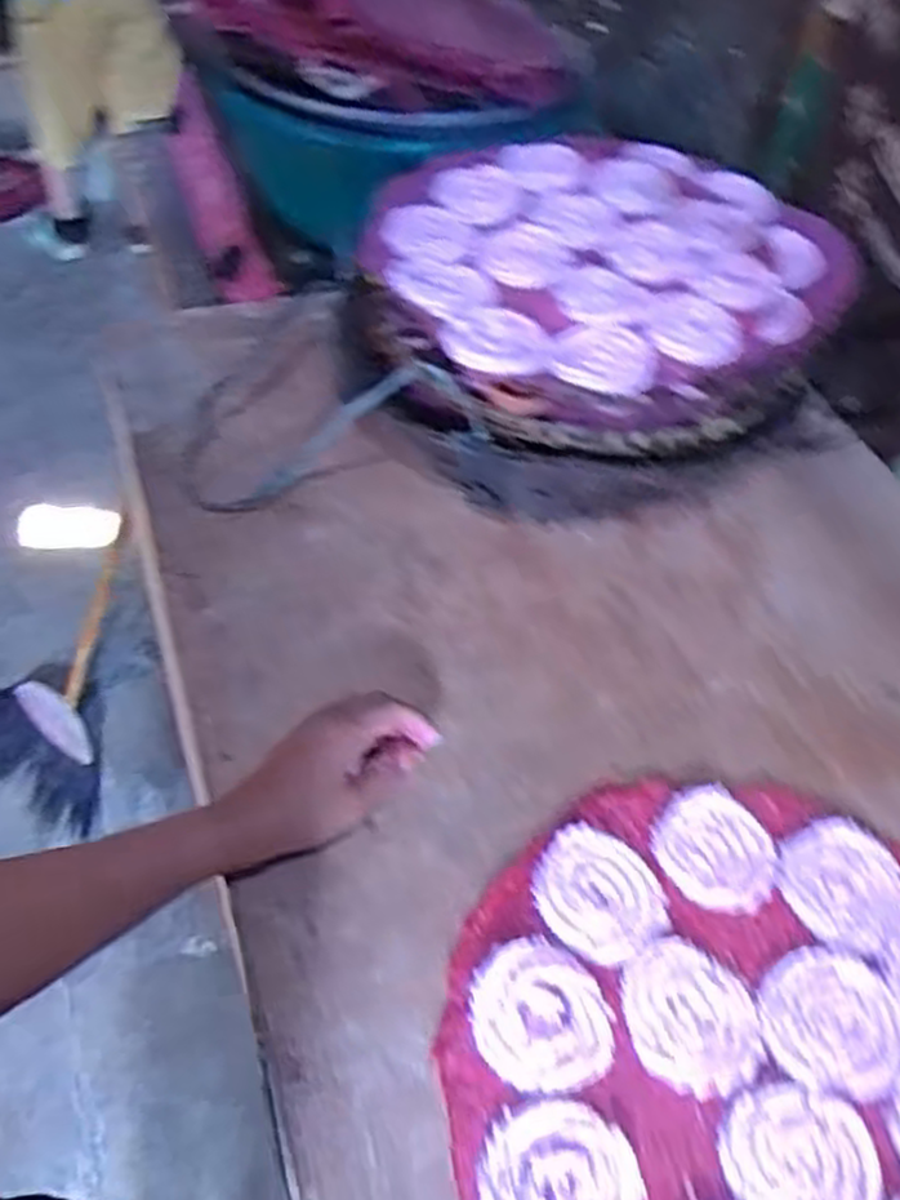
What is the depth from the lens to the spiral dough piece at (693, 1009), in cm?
54.0
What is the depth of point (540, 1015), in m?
0.529
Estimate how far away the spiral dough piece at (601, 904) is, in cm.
58.6
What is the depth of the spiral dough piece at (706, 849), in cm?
60.9
